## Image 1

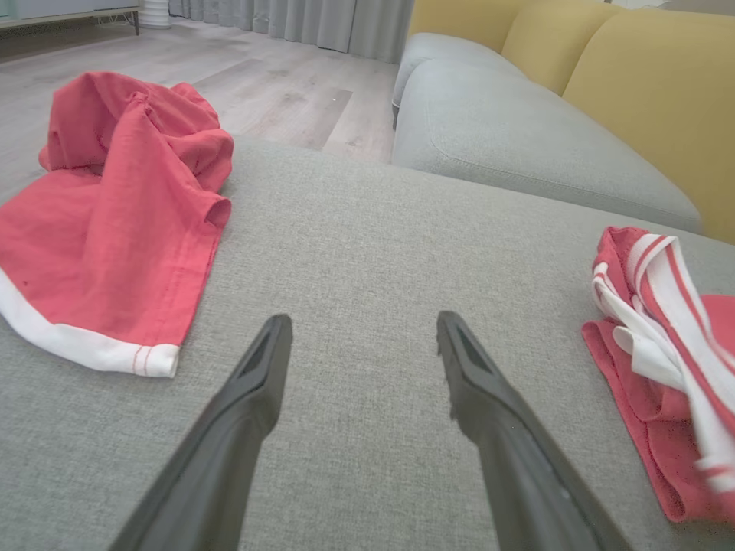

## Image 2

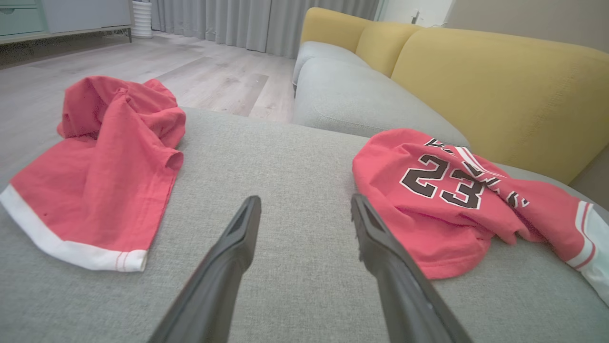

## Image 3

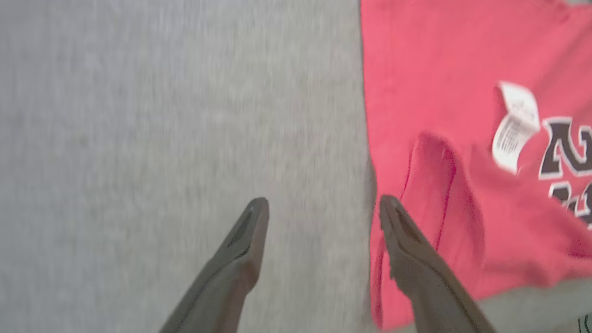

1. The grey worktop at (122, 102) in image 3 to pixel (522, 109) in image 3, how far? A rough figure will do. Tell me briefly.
~21 centimetres
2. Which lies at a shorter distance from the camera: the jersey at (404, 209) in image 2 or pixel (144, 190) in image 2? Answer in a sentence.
Pixel (144, 190) in image 2 sits closer.
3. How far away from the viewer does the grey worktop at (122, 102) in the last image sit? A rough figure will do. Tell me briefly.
Maybe 12 centimetres.
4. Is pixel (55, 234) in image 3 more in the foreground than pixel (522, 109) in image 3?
Yes.
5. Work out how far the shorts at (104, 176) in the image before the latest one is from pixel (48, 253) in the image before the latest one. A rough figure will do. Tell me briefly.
roughly 7 centimetres
